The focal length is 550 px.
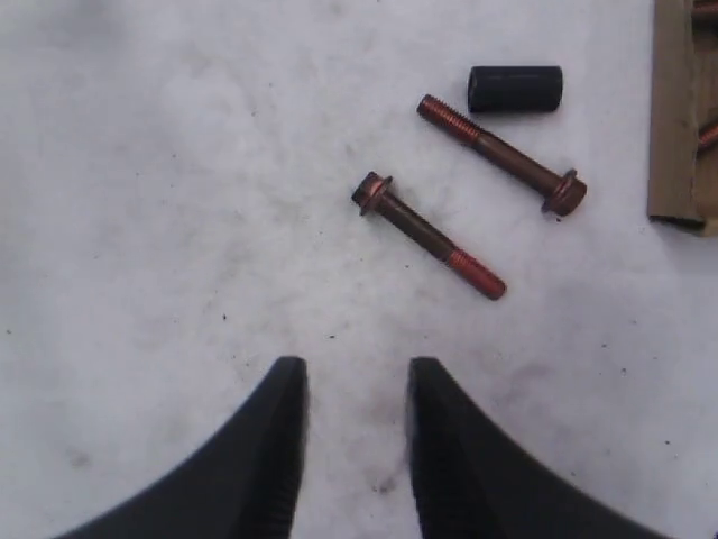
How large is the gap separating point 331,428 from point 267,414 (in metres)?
0.143

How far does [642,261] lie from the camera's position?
0.723 ft

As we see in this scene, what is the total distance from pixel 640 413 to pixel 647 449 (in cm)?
1.5

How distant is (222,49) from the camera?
220 millimetres

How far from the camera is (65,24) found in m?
0.221

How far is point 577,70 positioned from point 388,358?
13.7 cm

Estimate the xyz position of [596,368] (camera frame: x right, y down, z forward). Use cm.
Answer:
(9.5, 5.0, 22.2)

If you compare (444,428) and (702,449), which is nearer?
(444,428)

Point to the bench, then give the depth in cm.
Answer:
[158, 168], 22.2 cm

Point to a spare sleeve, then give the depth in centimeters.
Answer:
(515, 89), 20.6 centimeters

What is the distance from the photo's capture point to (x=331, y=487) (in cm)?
22.5

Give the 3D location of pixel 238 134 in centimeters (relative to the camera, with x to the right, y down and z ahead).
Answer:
(-4.9, -4.5, 22.1)

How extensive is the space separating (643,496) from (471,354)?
9.0 cm

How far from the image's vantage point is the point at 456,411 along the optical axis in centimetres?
9.1

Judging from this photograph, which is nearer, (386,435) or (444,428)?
(444,428)

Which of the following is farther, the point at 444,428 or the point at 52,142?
the point at 52,142

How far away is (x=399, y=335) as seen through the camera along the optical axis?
22.3 cm

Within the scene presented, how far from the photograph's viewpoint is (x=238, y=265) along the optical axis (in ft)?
0.731

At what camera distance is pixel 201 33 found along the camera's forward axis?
0.220 metres
